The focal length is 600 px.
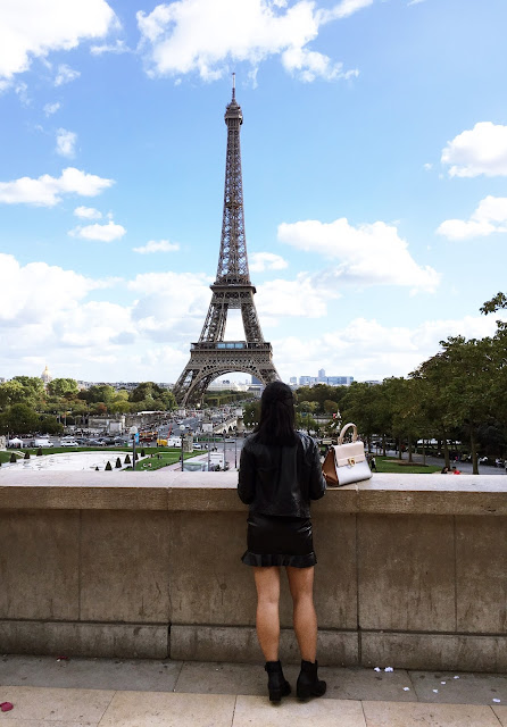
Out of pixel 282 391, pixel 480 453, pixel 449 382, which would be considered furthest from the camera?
pixel 480 453

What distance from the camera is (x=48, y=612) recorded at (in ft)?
16.7

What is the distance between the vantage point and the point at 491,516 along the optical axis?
15.7ft

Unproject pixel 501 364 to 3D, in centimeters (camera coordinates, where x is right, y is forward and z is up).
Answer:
(1176, 2838, -3)

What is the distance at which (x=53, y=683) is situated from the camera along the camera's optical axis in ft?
14.9

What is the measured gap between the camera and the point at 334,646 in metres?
4.82

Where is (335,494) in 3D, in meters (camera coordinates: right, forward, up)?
(0.65, 4.76, -1.04)

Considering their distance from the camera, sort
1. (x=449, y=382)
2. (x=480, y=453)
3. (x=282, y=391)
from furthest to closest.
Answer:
(x=480, y=453)
(x=449, y=382)
(x=282, y=391)

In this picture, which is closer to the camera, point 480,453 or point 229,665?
point 229,665

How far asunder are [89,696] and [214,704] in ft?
2.98

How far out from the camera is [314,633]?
14.2 feet

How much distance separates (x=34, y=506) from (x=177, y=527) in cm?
119

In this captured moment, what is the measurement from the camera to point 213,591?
16.4ft

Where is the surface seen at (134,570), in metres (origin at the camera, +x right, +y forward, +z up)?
(-1.00, 5.05, -1.75)

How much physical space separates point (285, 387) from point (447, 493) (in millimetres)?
1581

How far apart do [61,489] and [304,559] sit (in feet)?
6.84

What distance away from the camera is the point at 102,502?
495 cm

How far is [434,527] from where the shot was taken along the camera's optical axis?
486 centimetres

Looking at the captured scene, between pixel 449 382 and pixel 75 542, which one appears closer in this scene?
pixel 75 542

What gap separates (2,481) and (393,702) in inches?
141

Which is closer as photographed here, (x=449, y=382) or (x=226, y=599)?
(x=226, y=599)

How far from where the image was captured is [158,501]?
491cm

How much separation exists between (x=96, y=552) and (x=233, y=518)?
121 cm
